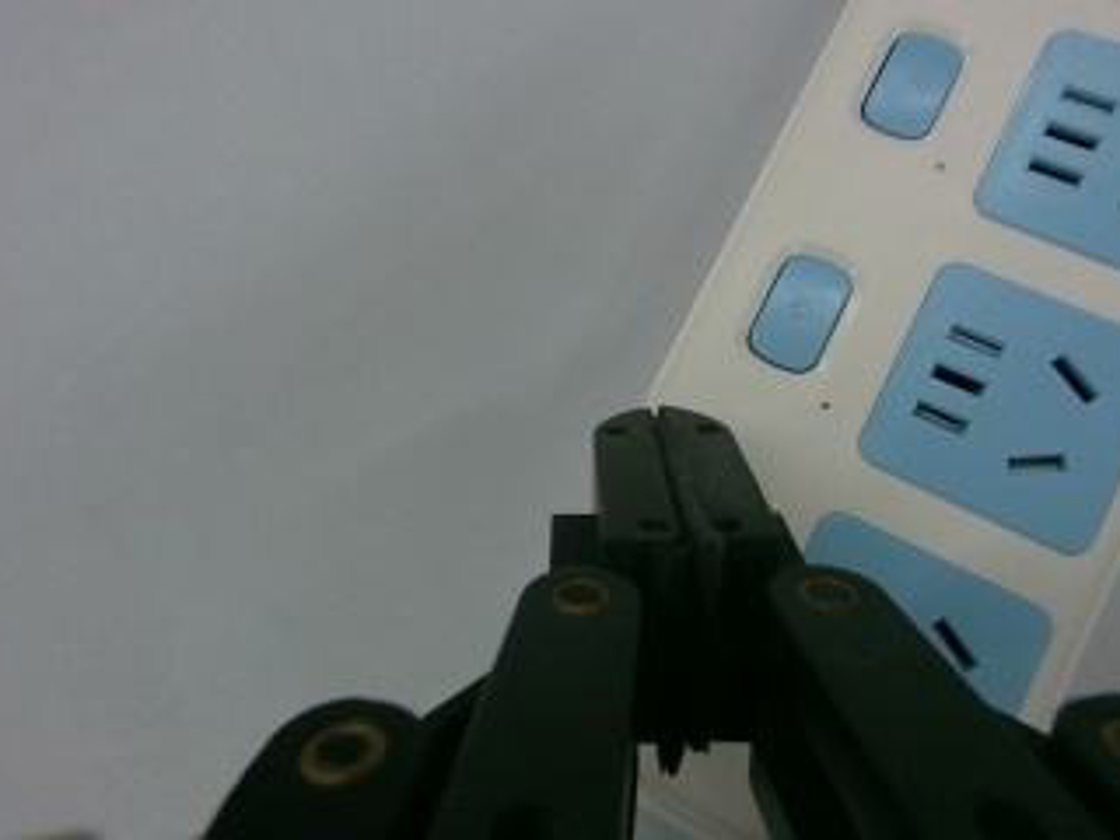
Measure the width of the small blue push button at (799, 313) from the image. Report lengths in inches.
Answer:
0.4 in
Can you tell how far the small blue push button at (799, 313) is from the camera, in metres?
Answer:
0.119 m
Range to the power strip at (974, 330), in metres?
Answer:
0.114 m
